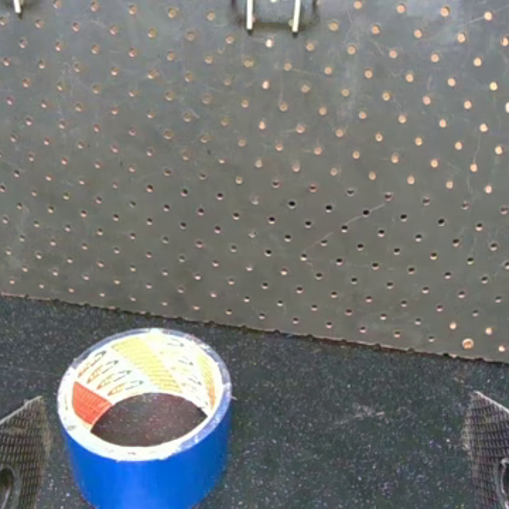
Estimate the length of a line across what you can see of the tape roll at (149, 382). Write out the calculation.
Physical span ≈ 8.4 cm
Edges: (60, 417), (228, 417)
Span in the image = 228 - 60 = 168 px
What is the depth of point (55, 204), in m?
0.35
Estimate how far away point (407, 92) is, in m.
0.28
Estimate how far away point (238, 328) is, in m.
0.37
